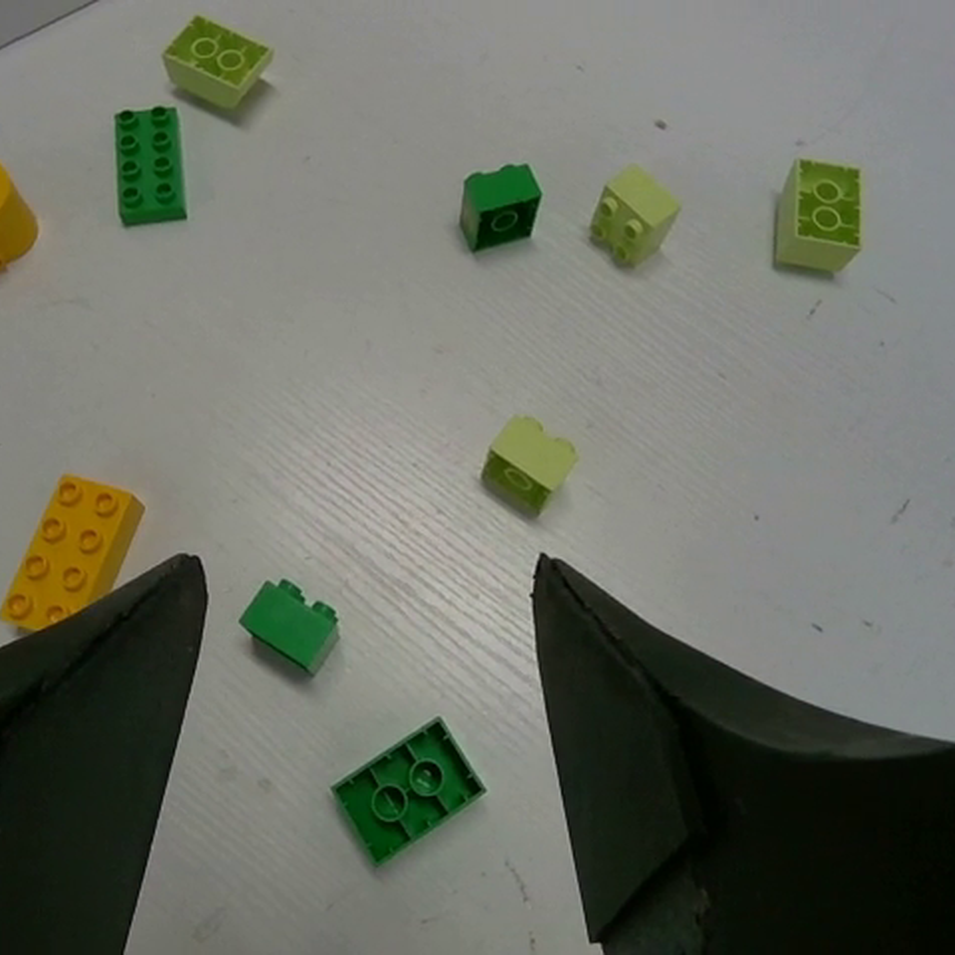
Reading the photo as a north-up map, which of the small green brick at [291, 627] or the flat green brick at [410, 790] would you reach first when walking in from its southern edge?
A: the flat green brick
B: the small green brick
A

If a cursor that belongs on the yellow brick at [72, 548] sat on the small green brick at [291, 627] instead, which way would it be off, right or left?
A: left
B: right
B

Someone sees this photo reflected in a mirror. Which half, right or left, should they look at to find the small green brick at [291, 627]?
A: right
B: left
A

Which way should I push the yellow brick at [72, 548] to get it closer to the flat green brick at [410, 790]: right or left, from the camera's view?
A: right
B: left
A

